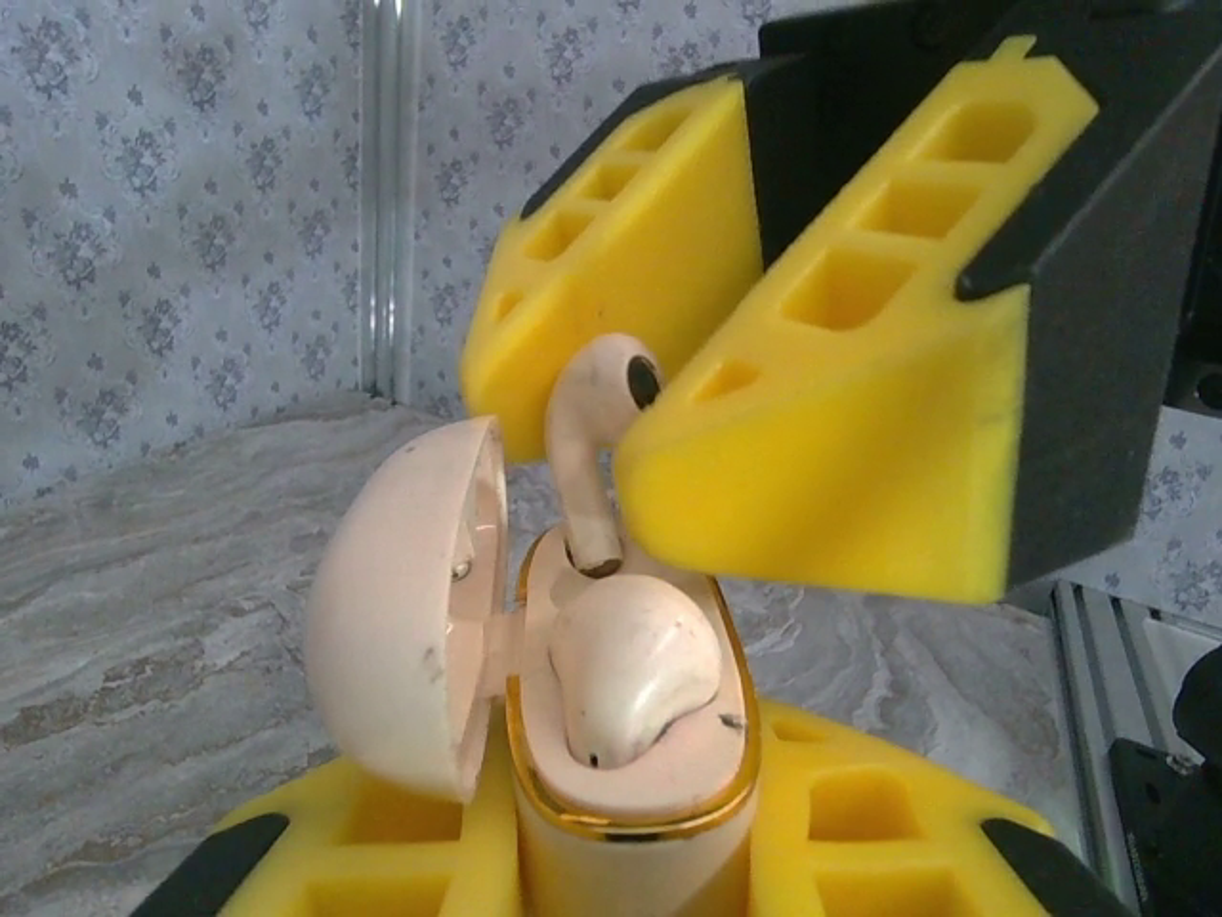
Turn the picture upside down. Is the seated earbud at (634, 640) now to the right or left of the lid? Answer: left
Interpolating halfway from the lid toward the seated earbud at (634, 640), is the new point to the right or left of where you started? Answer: right
